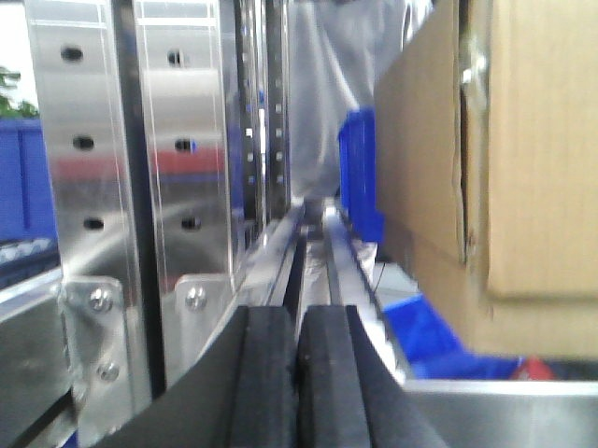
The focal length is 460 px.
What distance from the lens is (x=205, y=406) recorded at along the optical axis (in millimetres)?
66

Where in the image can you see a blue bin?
(359, 167)

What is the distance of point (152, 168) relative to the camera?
28.2 centimetres

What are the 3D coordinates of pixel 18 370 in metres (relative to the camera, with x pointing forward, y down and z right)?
(0.266, 0.095, -0.154)

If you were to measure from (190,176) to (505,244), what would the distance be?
0.18 metres

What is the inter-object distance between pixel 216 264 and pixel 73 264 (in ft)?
0.29

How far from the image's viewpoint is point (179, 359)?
0.31 m

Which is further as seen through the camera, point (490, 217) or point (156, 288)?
point (156, 288)

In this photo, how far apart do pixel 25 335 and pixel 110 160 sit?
113 millimetres

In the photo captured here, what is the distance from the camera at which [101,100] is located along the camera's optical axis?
26.6cm

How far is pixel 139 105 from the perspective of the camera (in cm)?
27.4

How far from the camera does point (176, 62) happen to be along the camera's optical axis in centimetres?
27.1

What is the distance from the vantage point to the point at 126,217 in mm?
282

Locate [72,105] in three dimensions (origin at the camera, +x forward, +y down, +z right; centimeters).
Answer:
(26.6, -5.6, -12.4)

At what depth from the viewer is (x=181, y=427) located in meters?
0.06

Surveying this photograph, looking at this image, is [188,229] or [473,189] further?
[188,229]

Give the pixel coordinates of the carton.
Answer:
(524, 167)

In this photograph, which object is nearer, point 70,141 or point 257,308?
point 257,308

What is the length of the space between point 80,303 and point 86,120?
4.54 inches
